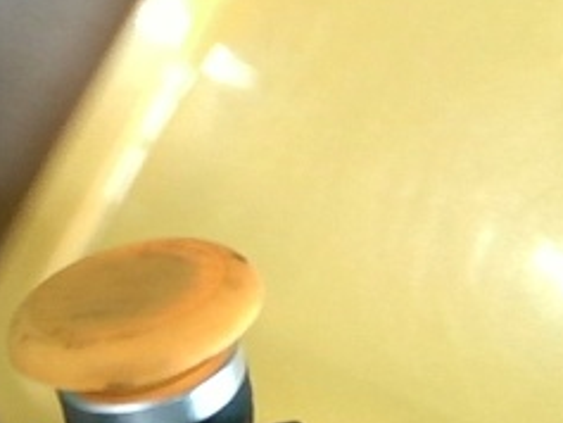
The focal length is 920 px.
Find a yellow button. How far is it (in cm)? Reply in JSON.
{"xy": [131, 322], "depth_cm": 13.7}
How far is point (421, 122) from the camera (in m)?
0.280
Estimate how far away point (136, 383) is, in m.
0.132
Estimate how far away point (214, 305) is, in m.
0.141
